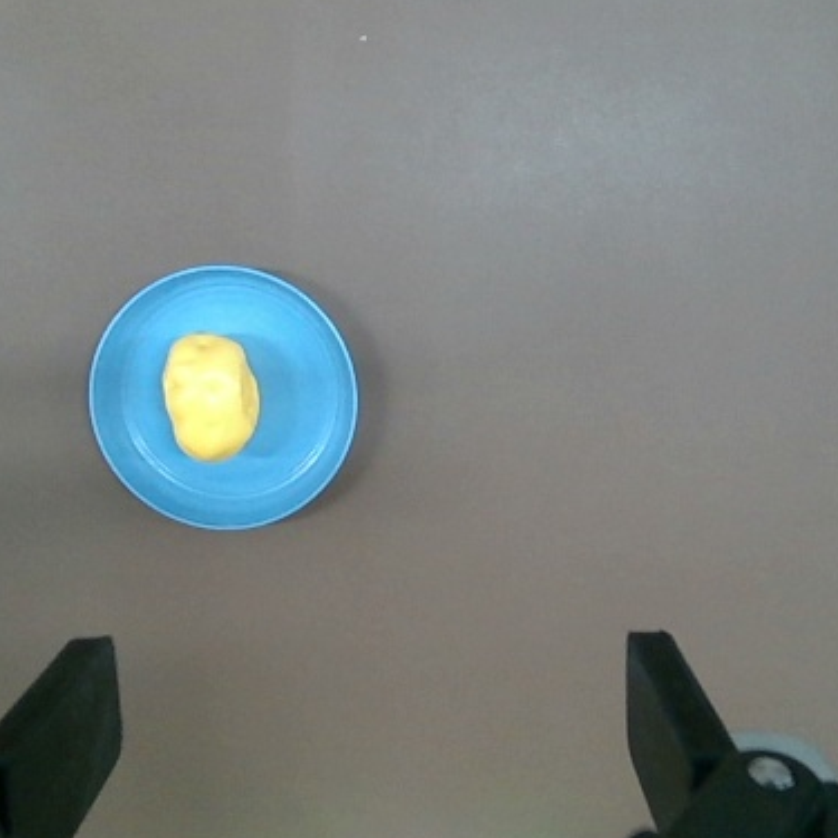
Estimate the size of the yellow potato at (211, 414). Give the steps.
Real size ≈ 8.9 cm
Edges: (211, 336), (211, 461)
Size in the image = 461 - 336 = 125 px
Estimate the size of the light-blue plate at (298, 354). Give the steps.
Real size ≈ 19.8 cm
Edges: (90, 397), (356, 397)
Size in the image = 356 - 90 = 266 px
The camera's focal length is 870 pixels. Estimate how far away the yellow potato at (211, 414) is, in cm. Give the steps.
Distance from the camera = focal length * real size / size in the image = 870 * 8.9 / 125 = 61.9 cm
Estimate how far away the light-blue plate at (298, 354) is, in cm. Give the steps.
Distance from the camera = focal length * real size / size in the image = 870 * 19.8 / 266 = 64.8 cm
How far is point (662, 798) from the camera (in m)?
0.126
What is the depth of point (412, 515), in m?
0.670
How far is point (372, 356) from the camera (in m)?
0.656
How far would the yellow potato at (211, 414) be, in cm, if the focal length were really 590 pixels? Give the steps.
Distance from the camera = focal length * real size / size in the image = 590 * 8.9 / 125 = 42.0 cm
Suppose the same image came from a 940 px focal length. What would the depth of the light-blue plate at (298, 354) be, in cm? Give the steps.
Distance from the camera = focal length * real size / size in the image = 940 * 19.8 / 266 = 70.0 cm
